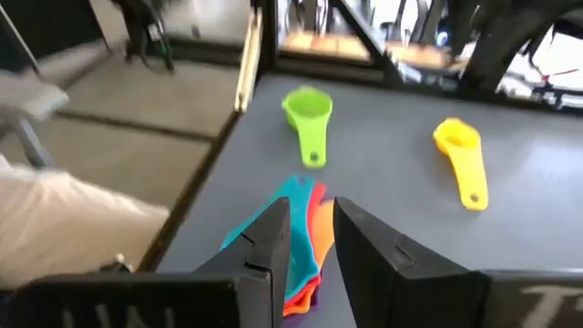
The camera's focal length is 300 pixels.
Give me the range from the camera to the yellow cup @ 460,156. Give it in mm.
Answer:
~361 millimetres
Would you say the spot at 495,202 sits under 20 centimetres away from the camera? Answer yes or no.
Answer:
No
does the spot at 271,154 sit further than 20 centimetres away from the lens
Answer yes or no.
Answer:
Yes
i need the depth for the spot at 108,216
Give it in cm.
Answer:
~59.9 centimetres
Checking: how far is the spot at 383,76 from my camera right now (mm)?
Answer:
~505 millimetres
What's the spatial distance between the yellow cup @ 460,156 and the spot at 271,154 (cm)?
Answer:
~23.3 centimetres
